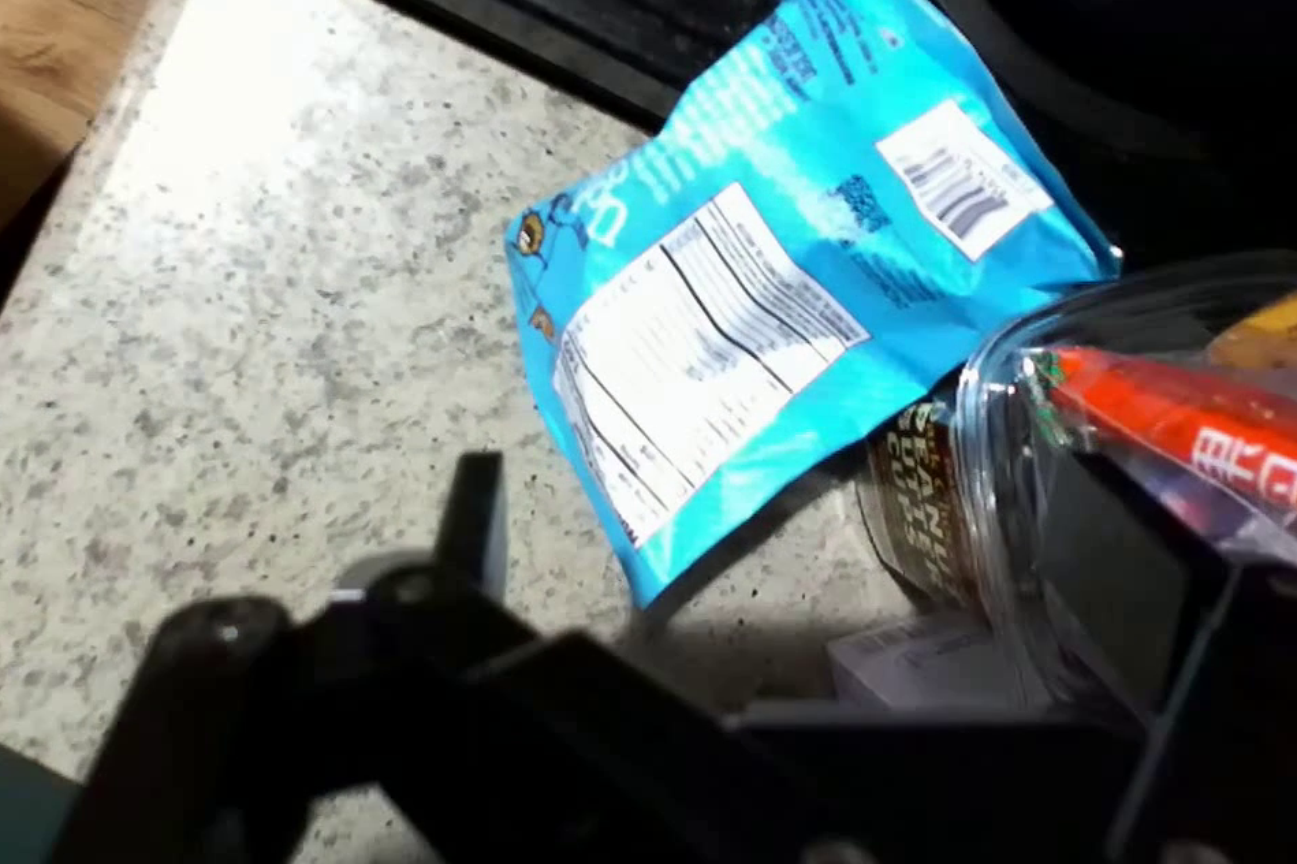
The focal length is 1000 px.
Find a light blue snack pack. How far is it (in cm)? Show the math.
Pixel: (742, 289)
Edge pixels: (537, 404), (993, 83)
Size in the image = sqrt((993 - 537)^2 + (404 - 83)^2) = 558 px
True size: about 15.2 cm
Depth = focal length * true size / size in the image = 1000 * 15.2 / 558 = 27.2 cm
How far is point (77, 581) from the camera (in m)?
0.337
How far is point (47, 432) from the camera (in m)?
0.335
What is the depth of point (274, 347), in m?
0.345
